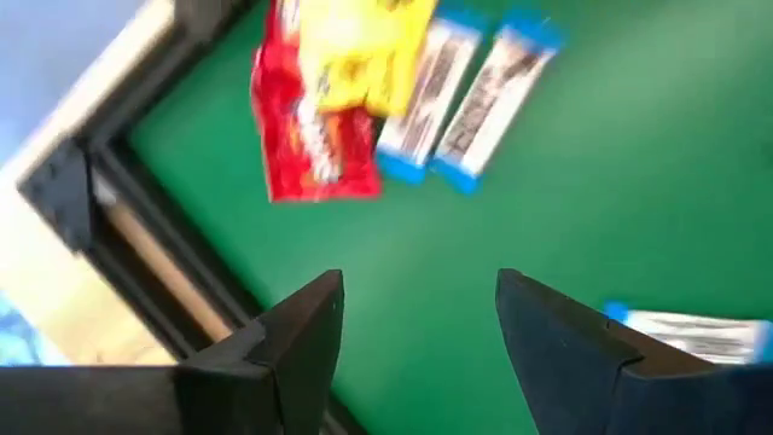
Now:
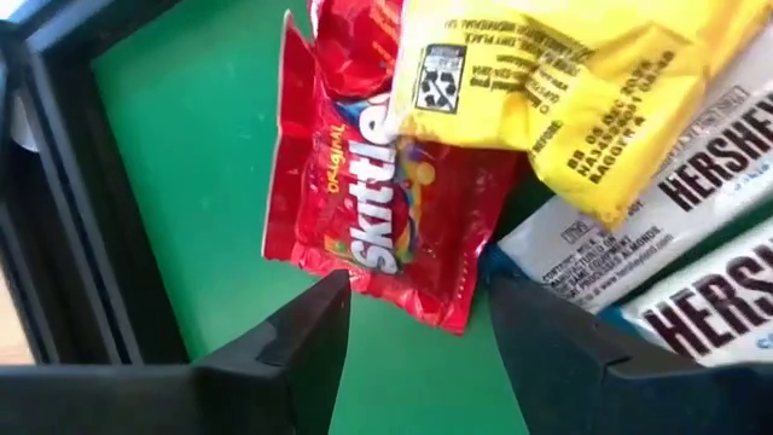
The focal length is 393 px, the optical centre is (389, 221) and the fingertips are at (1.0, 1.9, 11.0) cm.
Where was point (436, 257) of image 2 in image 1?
[354, 160]
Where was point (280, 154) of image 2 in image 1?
[265, 145]
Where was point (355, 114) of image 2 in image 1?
[295, 109]
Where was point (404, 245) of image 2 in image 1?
[338, 160]
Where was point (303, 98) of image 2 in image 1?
[266, 111]
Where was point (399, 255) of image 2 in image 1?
[338, 166]
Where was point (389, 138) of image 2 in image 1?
[314, 112]
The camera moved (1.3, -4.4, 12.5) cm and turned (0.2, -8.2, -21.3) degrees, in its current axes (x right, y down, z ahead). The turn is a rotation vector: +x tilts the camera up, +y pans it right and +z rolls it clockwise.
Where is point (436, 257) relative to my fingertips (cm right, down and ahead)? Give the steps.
Match in image 1: (354, 160)
Lens distortion: small
With the camera's turn undone = (354, 160) rotated by (-0.2, 8.2, 21.3) degrees = (433, 163)
Shift in y = 163 − 257 = -94 px
Pixels from centre = 163 − 221 = -58 px
Depth = (focal length × move down − pixels from centre × move ahead) ÷ shift = (393 × (-4.4) − (-58) × 12.5) ÷ (-94) = (-1729.2 − (-725)) ÷ (-94) = -1004.2 ÷ (-94) = 10.7 cm
Right of the camera = (x − centre x) × depth ÷ focal length = (436 − 389) × 10.7 ÷ 393 = 1.3 cm
Down from the camera = (y − centre y) × depth ÷ focal length = (257 − 221) × 10.7 ÷ 393 = 1.0 cm
Offset = (right, down, depth) − fingertips = (1.3, 1.0, 10.7) − (1.0, 1.9, 11.0) = (0.3, -0.9, -0.3) cm
Between the fingers? yes
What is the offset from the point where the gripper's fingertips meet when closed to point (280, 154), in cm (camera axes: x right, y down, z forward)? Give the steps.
Match in image 1: (265, 145)
Lens distortion: small
With the camera's turn undone = (265, 145) rotated by (-0.2, 8.2, 21.3) degrees = (358, 120)
Shift in x = 358 − 280 = 78 px
Pixels from centre = 358 − 389 = -31 px
Depth = (focal length × move right − pixels from centre × move ahead) ÷ shift = (393 × 1.3 − (-31) × 12.5) ÷ 78 = (510.9 − (-387.5)) ÷ 78 = 898.4 ÷ 78 = 11.5 cm
Right of the camera = (x − centre x) × depth ÷ focal length = (280 − 389) × 11.5 ÷ 393 = -3.2 cm
Down from the camera = (y − centre y) × depth ÷ focal length = (154 − 221) × 11.5 ÷ 393 = -2.0 cm
Offset = (right, down, depth) − fingertips = (-3.2, -2.0, 11.5) − (1.0, 1.9, 11.0) = (-4.2, -3.9, 0.5) cm
Between the fingers? no
